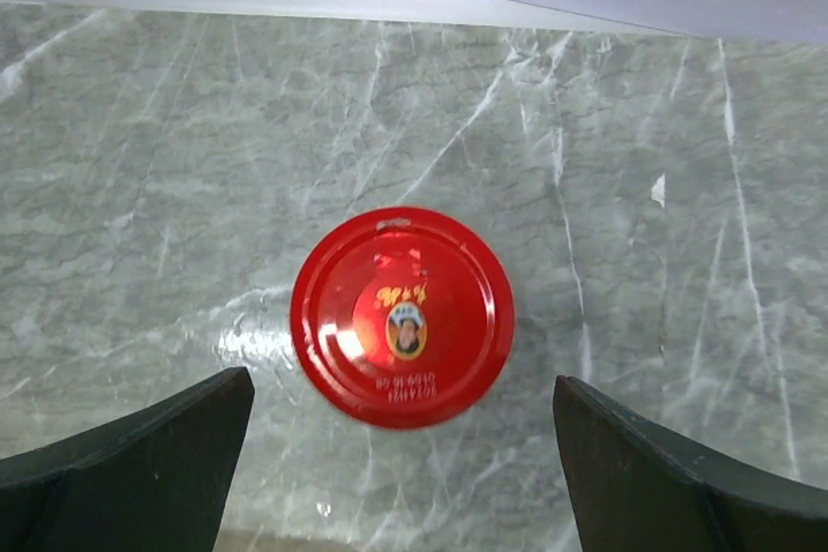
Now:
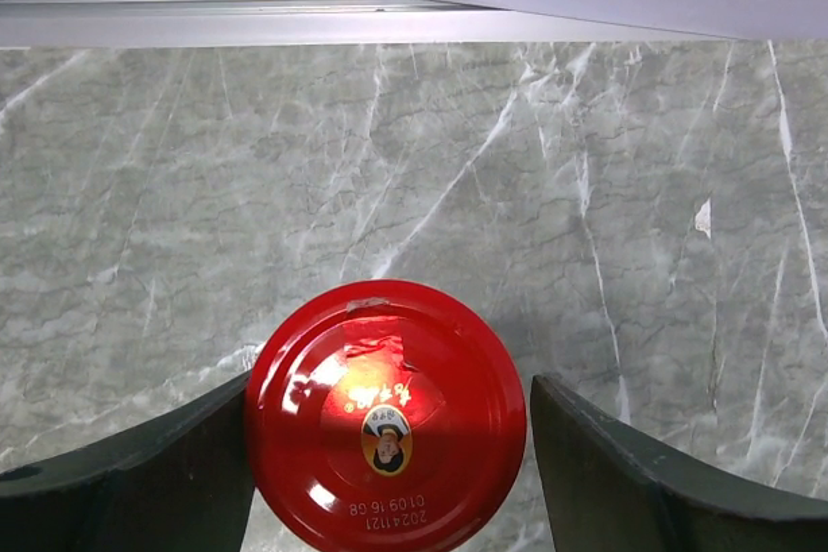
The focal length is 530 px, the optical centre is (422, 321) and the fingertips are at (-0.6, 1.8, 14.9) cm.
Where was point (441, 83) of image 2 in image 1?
[436, 59]
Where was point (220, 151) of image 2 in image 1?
[232, 111]
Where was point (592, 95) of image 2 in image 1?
[568, 77]
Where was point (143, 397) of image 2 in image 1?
[156, 333]
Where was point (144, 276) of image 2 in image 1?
[159, 222]
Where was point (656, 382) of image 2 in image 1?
[614, 329]
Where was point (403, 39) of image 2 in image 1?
[403, 18]
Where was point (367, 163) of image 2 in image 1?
[367, 129]
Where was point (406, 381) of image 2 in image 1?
[422, 284]
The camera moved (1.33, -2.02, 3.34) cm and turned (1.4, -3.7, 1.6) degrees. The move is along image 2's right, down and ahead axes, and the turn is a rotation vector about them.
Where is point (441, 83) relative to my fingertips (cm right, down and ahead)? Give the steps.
Same point in image 1: (436, 59)
Lens distortion: small
With the camera's turn undone = (436, 59) rotated by (-1.4, 3.7, -1.6) degrees = (463, 73)
Shift in x = 463 - 441 = 22 px
Pixels from centre = 463 - 422 = 41 px
Depth = (focal length × move right - pixels from centre × move ahead) / shift = (530 × 1.33 - 41 × 3.34) / 22 = (704.9 - 136.94) / 22 = 567.96 / 22 = 25.8 cm
Right of the camera = (x - centre x) × depth / focal length = (441 - 422) × 25.8 / 530 = 0.9 cm
Down from the camera = (y - centre y) × depth / focal length = (83 - 321) × 25.8 / 530 = -11.6 cm
Offset = (right, down, depth) - fingertips = (0.9, -11.6, 25.8) - (-0.6, 1.8, 14.9) = (1.5, -13.4, 10.9) cm
Is that point where the fingertips would close? no
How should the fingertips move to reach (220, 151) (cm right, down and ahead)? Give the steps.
Same point in image 1: (232, 111)
Lens distortion: small
With the camera's turn undone = (232, 111) rotated by (-1.4, 3.7, -1.6) degrees = (266, 135)
Shift in x = 266 - 220 = 46 px
Pixels from centre = 266 - 422 = -156 px
Depth = (focal length × move right - pixels from centre × move ahead) / shift = (530 × 1.33 - (-156) × 3.34) / 46 = (704.9 - (-521.04)) / 46 = 1225.94 / 46 = 26.7 cm
Right of the camera = (x - centre x) × depth / focal length = (220 - 422) × 26.7 / 530 = -10.2 cm
Down from the camera = (y - centre y) × depth / focal length = (151 - 321) × 26.7 / 530 = -8.6 cm
Offset = (right, down, depth) - fingertips = (-10.2, -8.6, 26.7) - (-0.6, 1.8, 14.9) = (-9.6, -10.4, 11.8) cm
Is that point where the fingertips would close? no
